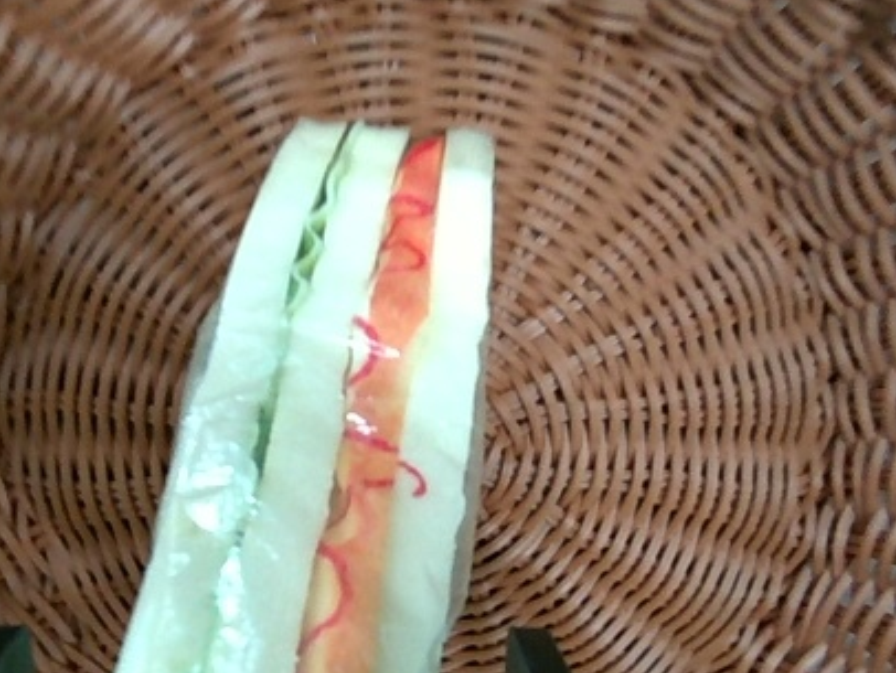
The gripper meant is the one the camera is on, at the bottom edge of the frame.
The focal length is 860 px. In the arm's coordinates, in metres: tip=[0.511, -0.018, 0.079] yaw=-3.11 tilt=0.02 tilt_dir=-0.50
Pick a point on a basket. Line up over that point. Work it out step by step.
Basket: pixel (773, 387)
Where the gripper would land: (275, 647)
Error right in the picture ≈ 0.123 m
Error up in the picture ≈ 0.038 m
Picture right, in the arm's axes = (cos(yaw), sin(yaw)) = (cos(-3.11), sin(-3.11)) = (-1.000, -0.032)
Picture up, in the arm's axes = (-sin(yaw), cos(yaw)) = (0.032, -1.000)
Move = error right × picture right + error up × picture up = 0.123 × (-1.000, -0.032) + 0.038 × (0.032, -1.000) = (-0.122, -0.042) m
Goal = tip + move = (0.511, -0.018) + (-0.122, -0.042) = (0.389, -0.060) m
Length of the move = √((-0.122)² + (-0.042)²) = 0.129 m
Lined up to begin with (within 0.02 m)? 0.129 ≥ 0.02, so no
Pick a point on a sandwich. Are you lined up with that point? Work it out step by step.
Sandwich: pixel (323, 497)
Where the gripper would land: (275, 647)
Error right in the picture ≈ 0.010 m
Error up in the picture ≈ 0.035 m
Picture right, in the arm's axes = (cos(yaw), sin(yaw)) = (cos(-3.11), sin(-3.11)) = (-1.000, -0.032)
Picture up, in the arm's axes = (-sin(yaw), cos(yaw)) = (0.032, -1.000)
Move = error right × picture right + error up × picture up = 0.010 × (-1.000, -0.032) + 0.035 × (0.032, -1.000) = (-0.009, -0.035) m
Goal = tip + move = (0.511, -0.018) + (-0.009, -0.035) = (0.502, -0.053) m
Length of the move = √((-0.009)² + (-0.035)²) = 0.036 m
Lined up (within 0.02 m)? 0.036 ≥ 0.02, so no
